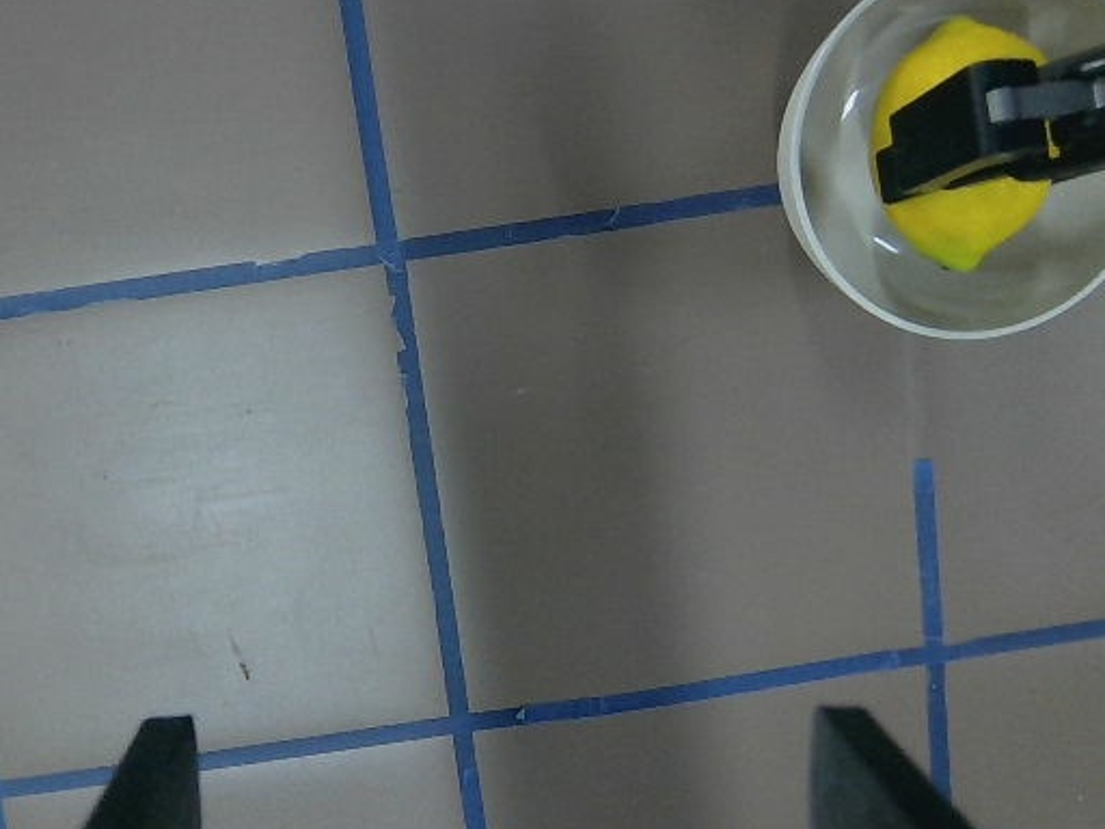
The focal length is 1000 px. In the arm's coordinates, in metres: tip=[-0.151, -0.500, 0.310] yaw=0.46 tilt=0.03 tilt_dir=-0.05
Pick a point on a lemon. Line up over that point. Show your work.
Lemon: at (955, 227)
Spot straight below the gripper: (433, 409)
Gap right in the picture ≈ 0.211 m
Gap up in the picture ≈ 0.079 m
Picture right, in the arm's axes = (cos(yaw), sin(yaw)) = (cos(0.46), sin(0.46)) = (0.896, 0.444)
Picture up, in the arm's axes = (-sin(yaw), cos(yaw)) = (-0.444, 0.896)
Move = gap right * picture right + gap up * picture up = 0.211 * (0.896, 0.444) + 0.079 * (-0.444, 0.896) = (0.154, 0.164) m
Target = tip + move = (-0.151, -0.500) + (0.154, 0.164) = (0.003, -0.336) m
Distance to move = sqrt(0.154^2 + 0.164^2) = 0.225 m
Lined up already (within 0.02 m)? 0.225 >= 0.02, so no
